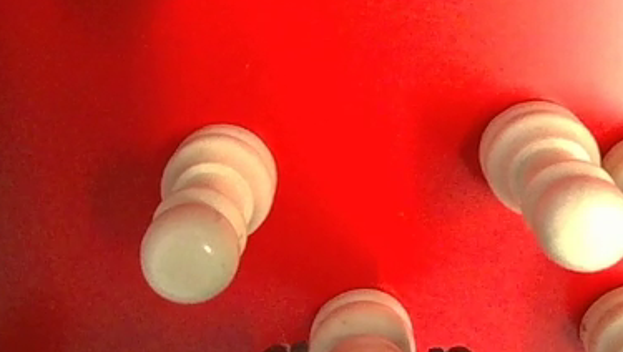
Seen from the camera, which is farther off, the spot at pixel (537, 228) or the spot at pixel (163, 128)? spot at pixel (163, 128)
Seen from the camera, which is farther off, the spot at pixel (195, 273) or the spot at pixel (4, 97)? spot at pixel (4, 97)
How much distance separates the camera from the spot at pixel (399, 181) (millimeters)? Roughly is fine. 105
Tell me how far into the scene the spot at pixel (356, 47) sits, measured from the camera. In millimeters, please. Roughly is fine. 98
